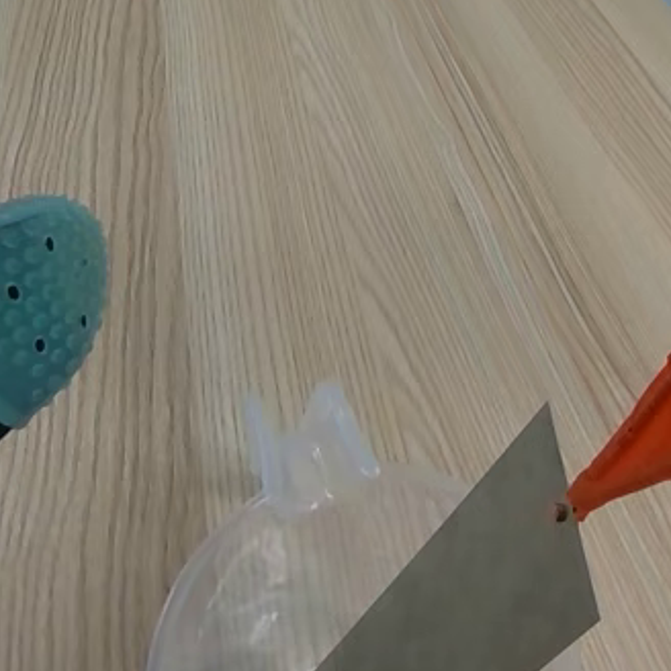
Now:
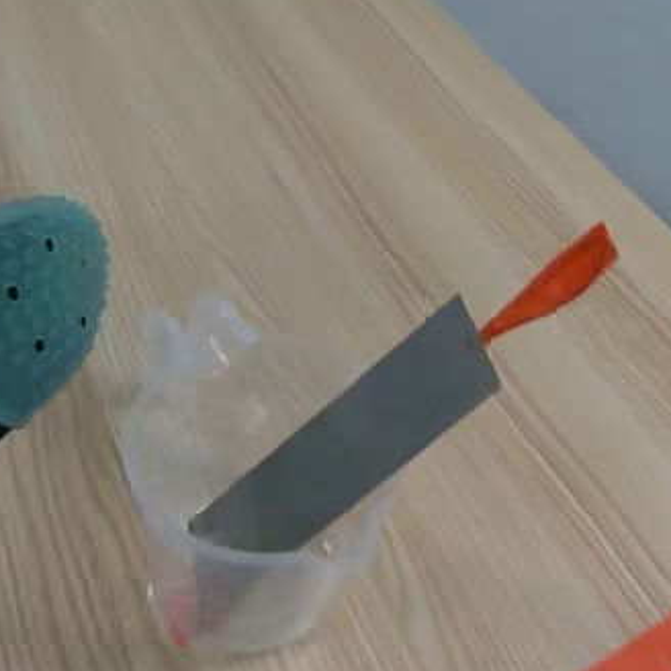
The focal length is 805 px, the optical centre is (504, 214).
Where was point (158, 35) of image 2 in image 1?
[347, 22]
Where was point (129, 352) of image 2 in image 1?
[248, 413]
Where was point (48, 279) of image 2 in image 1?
on the gripper
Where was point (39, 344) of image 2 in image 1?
on the gripper
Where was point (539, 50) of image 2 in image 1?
out of view
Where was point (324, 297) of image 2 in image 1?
[491, 363]
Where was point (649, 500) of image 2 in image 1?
out of view
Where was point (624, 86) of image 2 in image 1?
out of view
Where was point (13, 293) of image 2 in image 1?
on the gripper
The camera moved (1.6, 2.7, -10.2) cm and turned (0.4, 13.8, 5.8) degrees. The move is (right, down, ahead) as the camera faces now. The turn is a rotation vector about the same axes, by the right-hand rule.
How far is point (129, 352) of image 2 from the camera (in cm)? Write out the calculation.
Match in image 1: (248, 413)
Lens distortion: small
Without the rotation = (248, 413) rotated by (-0.4, -13.8, -5.8) degrees = (37, 480)
Disparity in y = 480 - 352 = 128 px
Pixels from centre = 480 - 214 = 266 px
Depth = (focal length · move down - pixels from centre · move ahead) / disparity = (805 · 2.7 - 266 · (-10.2)) / 128 = (2173.5 - (-2713.2)) / 128 = 4886.7 / 128 = 38.2 cm
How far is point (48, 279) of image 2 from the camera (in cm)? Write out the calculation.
Match in image 1: it moves with the camera, so can't triangulate
Depth ≈ 9.7 cm
